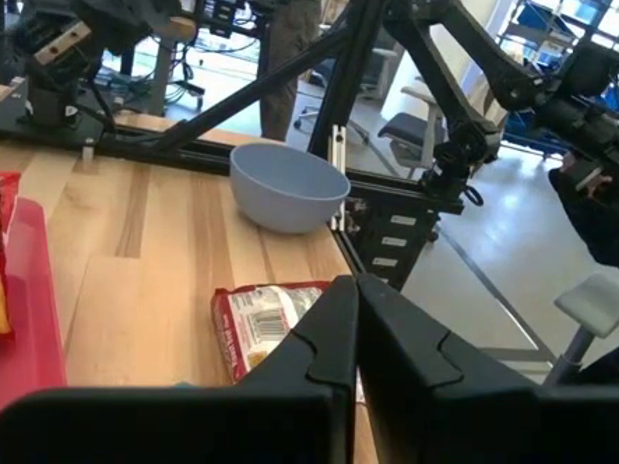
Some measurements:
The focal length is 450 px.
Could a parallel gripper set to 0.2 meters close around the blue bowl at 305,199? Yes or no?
Yes
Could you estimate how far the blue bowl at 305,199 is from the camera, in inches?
19.4 inches
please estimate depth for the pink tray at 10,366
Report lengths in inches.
11.5 inches
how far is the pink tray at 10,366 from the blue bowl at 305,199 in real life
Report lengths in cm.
29.9 centimeters
